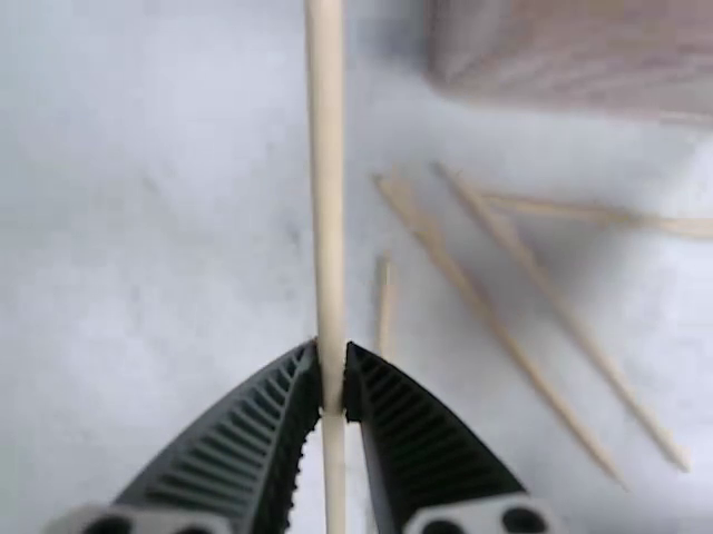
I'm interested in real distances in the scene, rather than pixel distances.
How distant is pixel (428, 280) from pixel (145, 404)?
Estimated: 0.148 metres.
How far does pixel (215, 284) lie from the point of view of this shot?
The camera is 0.230 metres from pixel (215, 284).
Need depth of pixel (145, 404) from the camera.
Somewhere near 0.244 metres.
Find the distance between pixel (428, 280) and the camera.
The depth is 0.228 metres.
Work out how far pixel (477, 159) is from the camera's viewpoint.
Pixel (477, 159) sits about 0.215 metres away.
